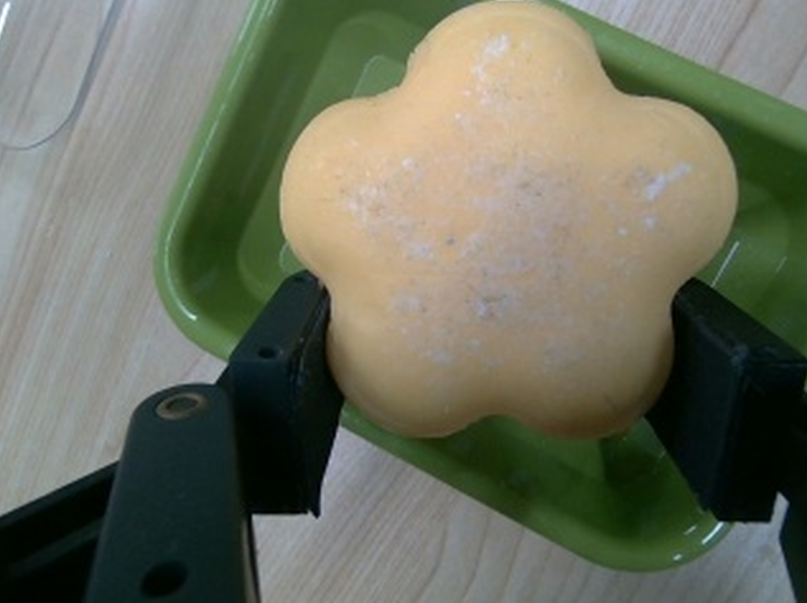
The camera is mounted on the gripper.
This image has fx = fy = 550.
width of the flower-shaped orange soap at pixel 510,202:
5.4 cm.
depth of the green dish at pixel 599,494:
11.6 cm.
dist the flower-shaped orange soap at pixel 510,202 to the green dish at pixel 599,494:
8.0 cm.
